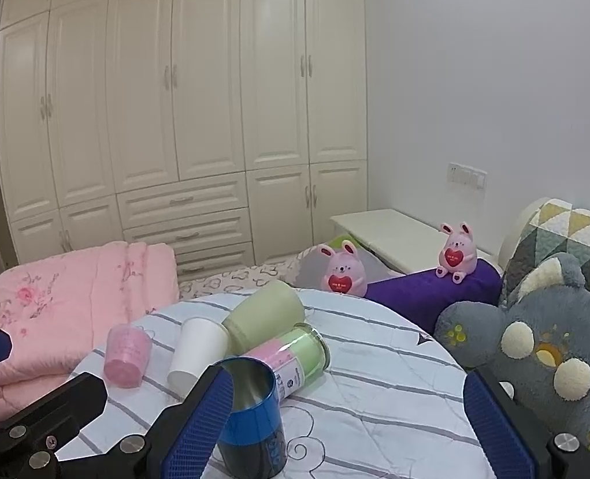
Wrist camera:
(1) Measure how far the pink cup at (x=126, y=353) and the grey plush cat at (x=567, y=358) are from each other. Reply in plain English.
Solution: 81.8 cm
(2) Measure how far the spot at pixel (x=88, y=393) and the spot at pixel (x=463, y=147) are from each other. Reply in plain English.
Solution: 157.2 cm
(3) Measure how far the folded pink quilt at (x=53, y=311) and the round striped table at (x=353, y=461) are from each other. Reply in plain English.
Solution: 108.9 cm
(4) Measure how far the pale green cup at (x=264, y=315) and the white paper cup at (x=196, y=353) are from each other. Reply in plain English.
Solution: 10.8 cm
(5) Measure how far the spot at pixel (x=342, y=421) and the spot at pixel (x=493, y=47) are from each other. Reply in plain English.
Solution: 140.9 cm
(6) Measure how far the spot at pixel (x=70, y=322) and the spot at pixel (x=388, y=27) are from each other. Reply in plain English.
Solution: 206.4 cm
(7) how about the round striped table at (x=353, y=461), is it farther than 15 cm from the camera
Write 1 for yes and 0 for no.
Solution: 1
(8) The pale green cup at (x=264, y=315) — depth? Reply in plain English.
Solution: The depth is 46.7 cm.
